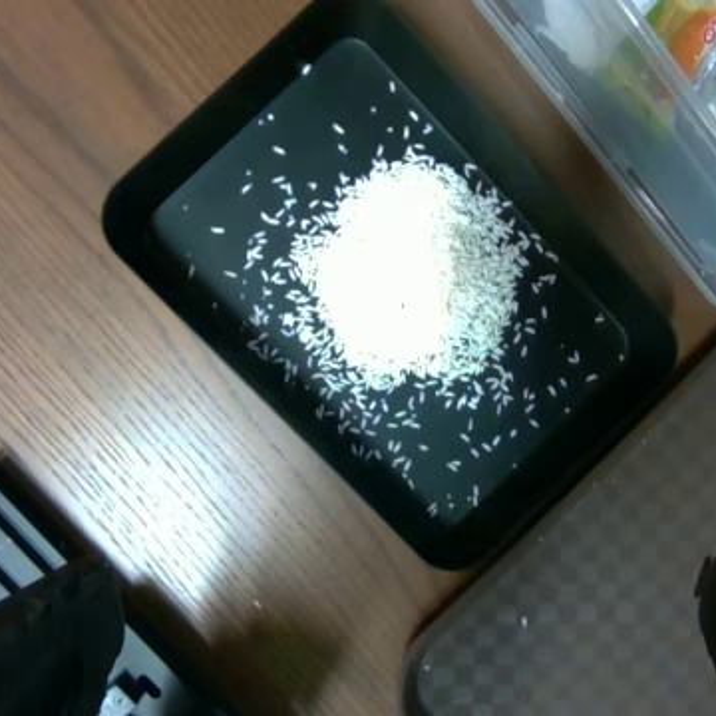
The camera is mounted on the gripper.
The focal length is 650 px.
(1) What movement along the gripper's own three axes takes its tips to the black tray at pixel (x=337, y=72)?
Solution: Left 4.0 centimetres / up 5.7 centimetres / forward 32.5 centimetres.
